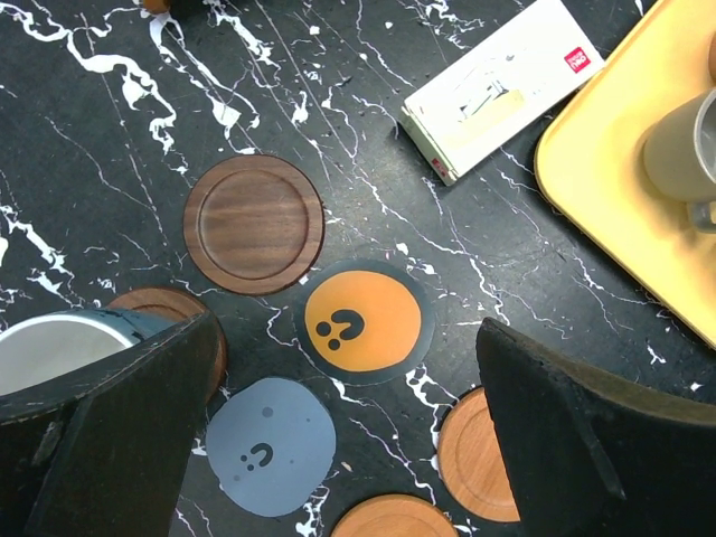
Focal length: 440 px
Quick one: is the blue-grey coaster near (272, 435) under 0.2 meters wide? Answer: yes
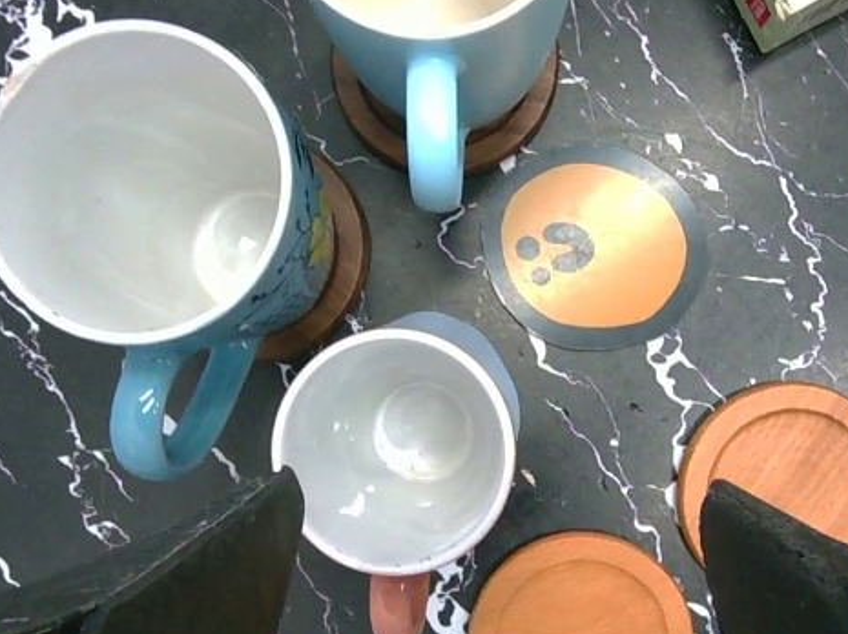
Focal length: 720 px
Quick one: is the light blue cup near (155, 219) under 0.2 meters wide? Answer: yes
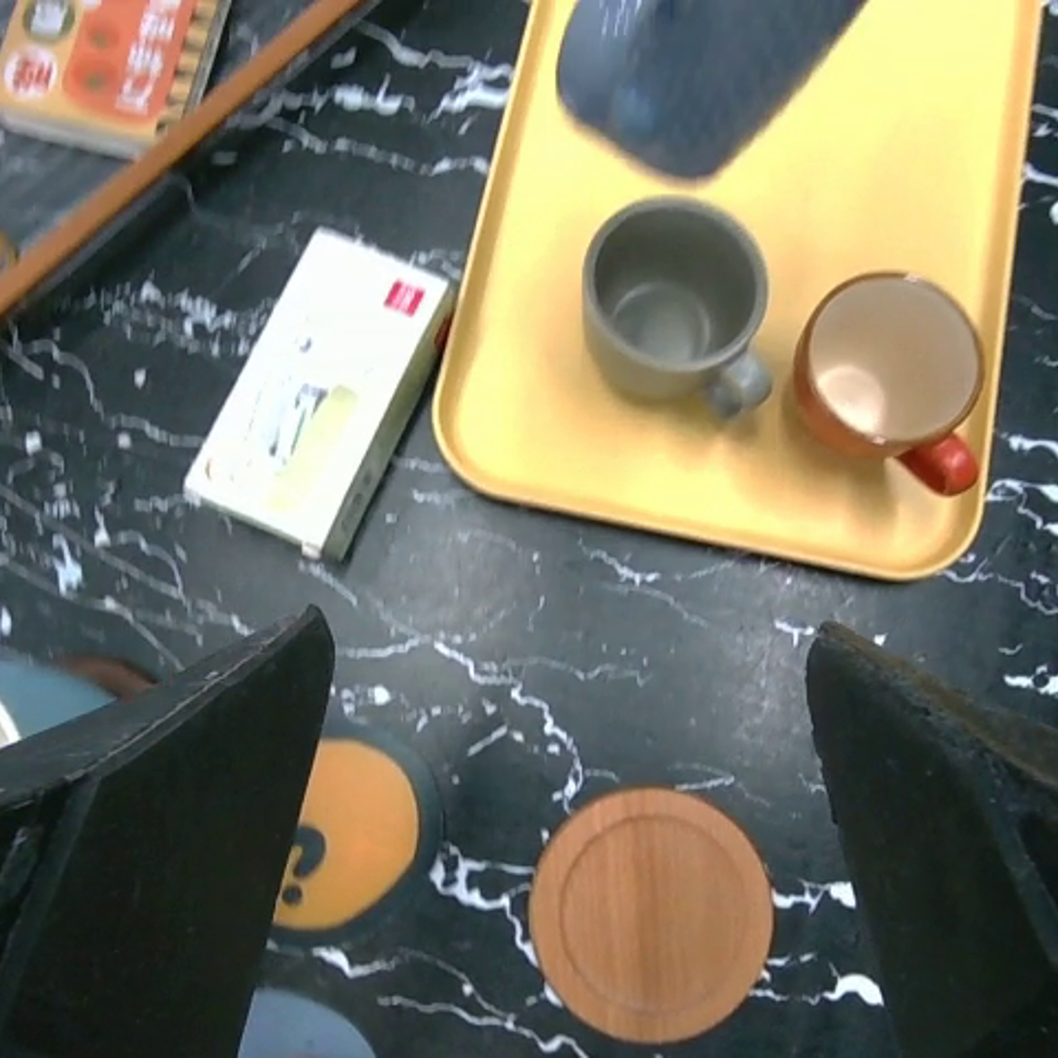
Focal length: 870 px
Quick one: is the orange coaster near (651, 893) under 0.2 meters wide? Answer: yes
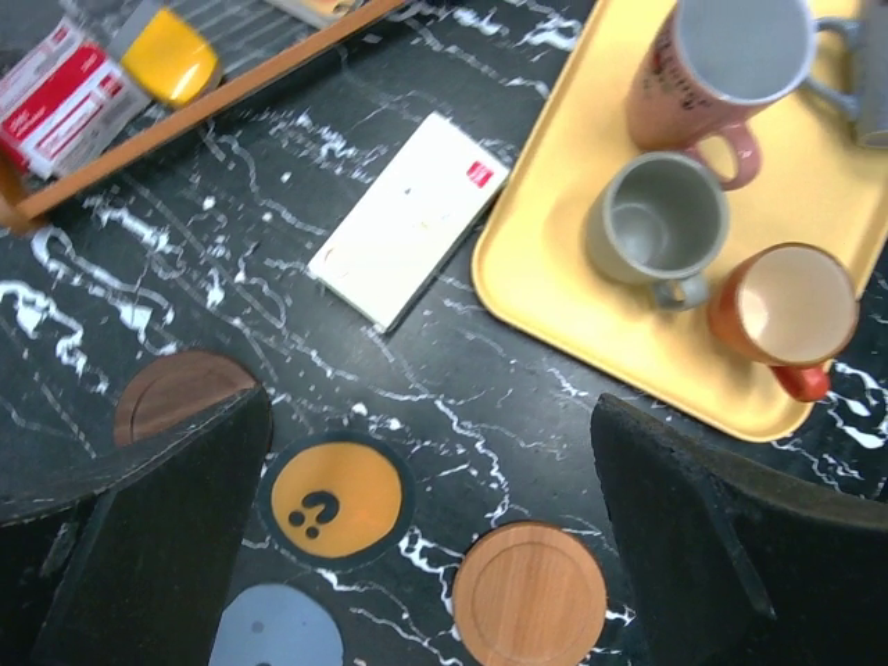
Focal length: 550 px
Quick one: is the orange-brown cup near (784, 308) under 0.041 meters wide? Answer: no
